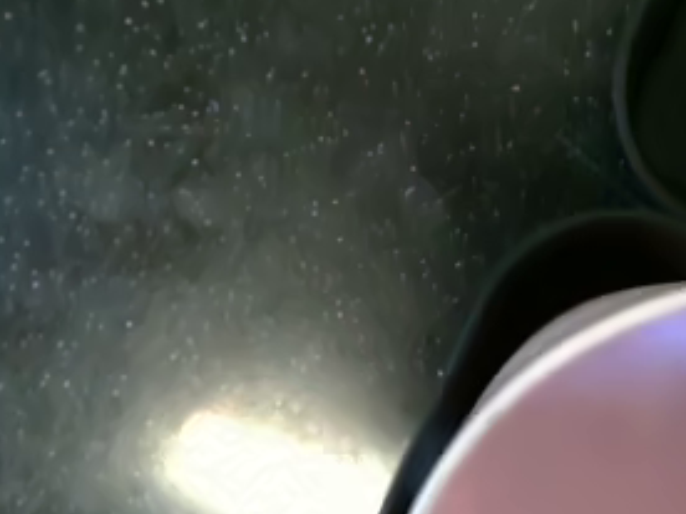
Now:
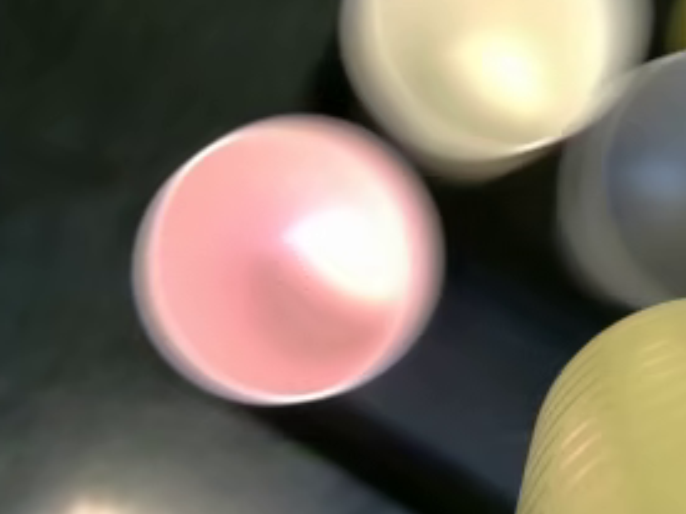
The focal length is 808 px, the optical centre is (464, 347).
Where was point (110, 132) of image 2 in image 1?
[213, 208]
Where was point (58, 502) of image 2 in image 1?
out of view
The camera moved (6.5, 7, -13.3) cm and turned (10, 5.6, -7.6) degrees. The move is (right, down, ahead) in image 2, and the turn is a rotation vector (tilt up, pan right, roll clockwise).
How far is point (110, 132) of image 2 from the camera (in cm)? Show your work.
In image 1: (213, 208)
Lens distortion: small
With the camera's turn undone = (213, 208) rotated by (-10, -5.6, 7.6) degrees = (141, 310)
Shift in y = 310 − 132 = 178 px
Pixels from centre = 310 − 347 = -37 px
Depth = (focal length × move down − pixels from centre × move ahead) / shift = (808 × 7 − (-37) × (-13.3)) / 178 = (5656 − 492.1) / 178 = 5163.9 / 178 = 29.0 cm
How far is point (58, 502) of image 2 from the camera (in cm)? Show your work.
In image 1: out of view, so can't triangulate
Depth ≈ 28.0 cm
